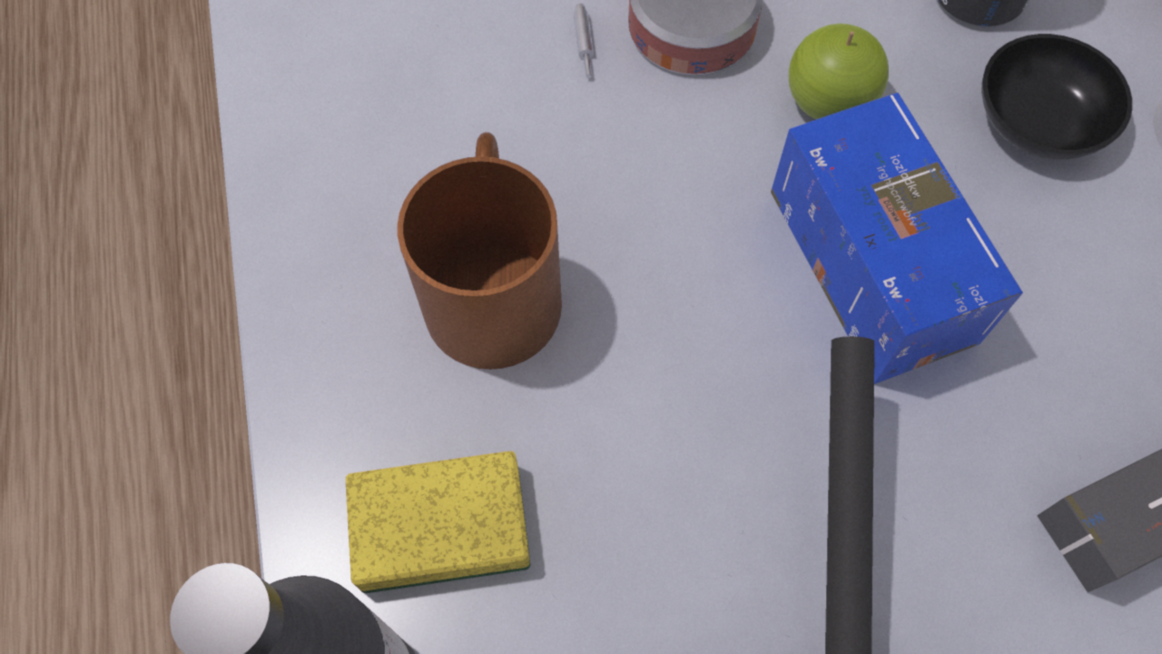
Say the depth of the box at column 891, row 236. No need to be exact. Use a full sentence.
The box at column 891, row 236 has a depth from the camera of 560 mm.
Is the sponge at column 436, row 522 nearer to the point the photo was taken from than the bowl at column 1056, row 96?
Yep.
what's the gap in depth from point column 413, row 555 to point column 70, row 133
No need to be exact. Use a full sentence.
The camera's distance to point column 70, row 133 is greater than its distance to point column 413, row 555 by 1127 mm.
Depth estimate for point column 894, row 304, please. No need to be exact. Use a full sentence.
The range from the camera to point column 894, row 304 is 544 mm.
nearer the camera? point column 999, row 99 or point column 460, row 344
Use a full sentence.
Depth-wise, of point column 999, row 99 and point column 460, row 344, the nearer is point column 460, row 344.
what is distance of the mug at column 483, row 248 to the camera
No need to be exact. Use a full sentence.
The estimated depth of the mug at column 483, row 248 from the camera is 632 mm.
